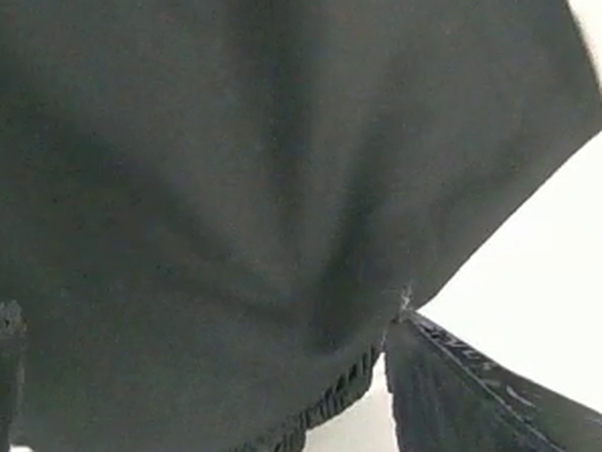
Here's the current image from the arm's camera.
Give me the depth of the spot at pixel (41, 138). About 19.3 centimetres
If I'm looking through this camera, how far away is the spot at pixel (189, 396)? About 21.7 centimetres
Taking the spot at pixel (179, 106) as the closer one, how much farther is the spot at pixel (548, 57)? About 4.6 centimetres
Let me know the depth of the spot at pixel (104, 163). About 19.9 centimetres
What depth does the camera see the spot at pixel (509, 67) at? About 24.7 centimetres
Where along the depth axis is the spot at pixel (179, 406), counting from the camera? About 21.6 centimetres
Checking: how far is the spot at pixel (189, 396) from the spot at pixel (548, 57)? About 14.9 centimetres
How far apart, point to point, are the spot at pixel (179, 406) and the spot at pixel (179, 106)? About 8.2 centimetres
